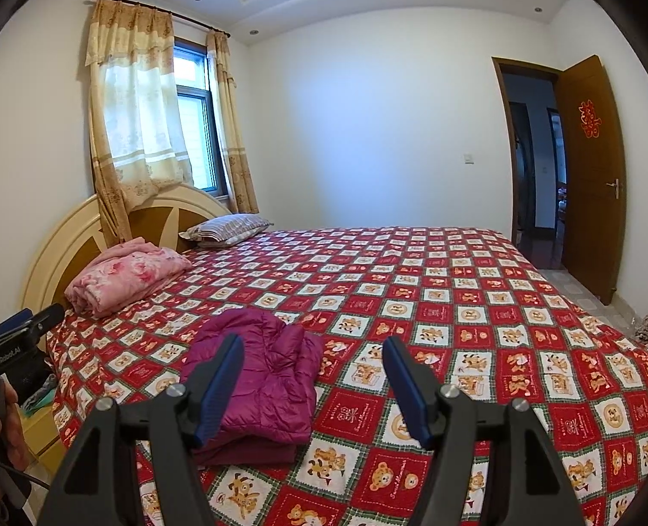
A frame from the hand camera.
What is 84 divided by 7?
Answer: It is 12.
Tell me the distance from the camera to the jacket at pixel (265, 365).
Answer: 1.3 ft.
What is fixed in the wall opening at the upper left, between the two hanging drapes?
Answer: It is a window with a dark frame.
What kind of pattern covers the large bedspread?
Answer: It has a red and white checked pattern with cartoon bears in many of the squares.
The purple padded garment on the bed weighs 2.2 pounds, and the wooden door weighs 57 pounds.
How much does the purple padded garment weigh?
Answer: The purple padded garment weighs 2.2 pounds.
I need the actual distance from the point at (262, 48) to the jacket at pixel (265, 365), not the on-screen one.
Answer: 10.3 ft.
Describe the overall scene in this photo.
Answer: This is a bedroom with pale walls, mostly filled by a large bed with a colourful cover. A curtained window is on the left, and an open brown door on the right leads to another space. Black and blue gripper jaws reach in from the bottom of the view.
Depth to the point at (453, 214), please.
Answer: 7.2 ft.
